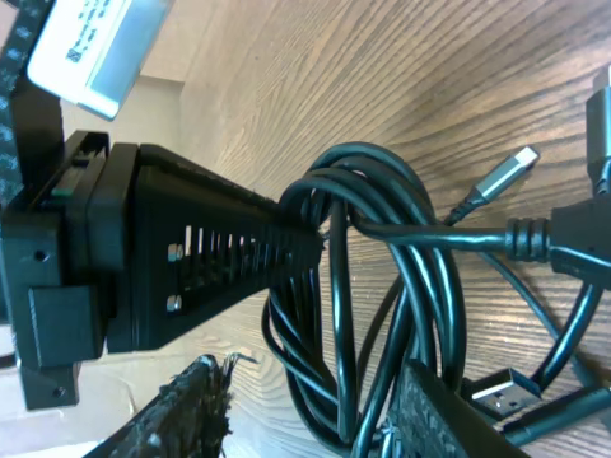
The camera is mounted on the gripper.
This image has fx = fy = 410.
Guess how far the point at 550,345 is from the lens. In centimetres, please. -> 16.7 centimetres
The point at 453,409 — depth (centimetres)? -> 6.8 centimetres
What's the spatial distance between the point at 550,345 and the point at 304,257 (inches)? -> 4.3 inches
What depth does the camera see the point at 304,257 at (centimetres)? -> 17.5 centimetres
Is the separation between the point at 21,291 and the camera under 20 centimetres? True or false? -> True
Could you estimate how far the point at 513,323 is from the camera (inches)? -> 7.2 inches
